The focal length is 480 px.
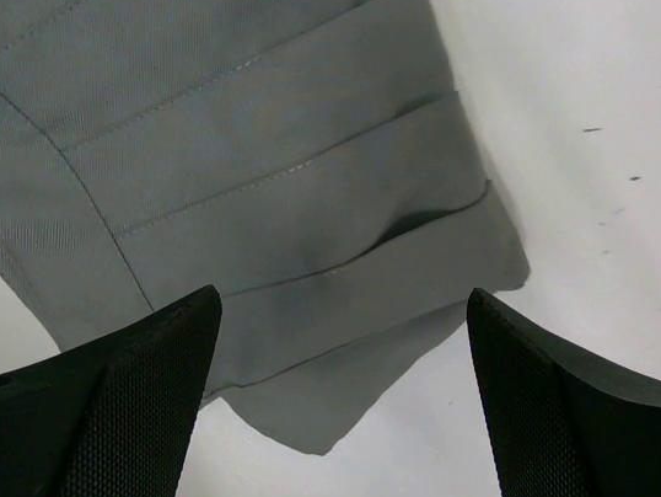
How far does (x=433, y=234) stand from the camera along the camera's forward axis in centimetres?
22.0

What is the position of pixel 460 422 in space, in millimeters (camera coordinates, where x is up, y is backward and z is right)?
(-105, -290, 79)

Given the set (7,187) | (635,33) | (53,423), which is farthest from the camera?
(7,187)

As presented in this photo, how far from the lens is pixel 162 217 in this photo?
8.97 inches

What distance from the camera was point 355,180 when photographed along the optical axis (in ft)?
0.71

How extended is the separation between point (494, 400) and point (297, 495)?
0.24m

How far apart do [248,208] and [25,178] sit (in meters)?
0.10

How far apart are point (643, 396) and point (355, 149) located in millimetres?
162

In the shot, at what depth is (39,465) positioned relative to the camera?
7.0 centimetres

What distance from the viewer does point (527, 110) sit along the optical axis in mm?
207

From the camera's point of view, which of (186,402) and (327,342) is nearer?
(186,402)

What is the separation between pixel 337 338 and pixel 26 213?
155 millimetres

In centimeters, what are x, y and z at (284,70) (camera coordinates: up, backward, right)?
(7.3, -19.9, -1.9)

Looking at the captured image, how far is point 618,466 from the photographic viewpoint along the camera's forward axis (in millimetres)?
59

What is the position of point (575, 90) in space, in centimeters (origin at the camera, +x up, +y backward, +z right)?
(6.9, -20.3, 10.8)

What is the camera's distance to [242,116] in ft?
0.68

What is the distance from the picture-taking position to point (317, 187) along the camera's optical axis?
220mm

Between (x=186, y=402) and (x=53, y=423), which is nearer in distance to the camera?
(x=53, y=423)

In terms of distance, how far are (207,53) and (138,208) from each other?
0.08 meters

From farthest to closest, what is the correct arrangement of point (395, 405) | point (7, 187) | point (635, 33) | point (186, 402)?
point (395, 405) → point (7, 187) → point (635, 33) → point (186, 402)

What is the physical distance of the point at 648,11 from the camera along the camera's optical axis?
188 millimetres

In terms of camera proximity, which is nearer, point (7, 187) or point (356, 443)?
point (7, 187)

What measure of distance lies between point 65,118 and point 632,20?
24.2cm
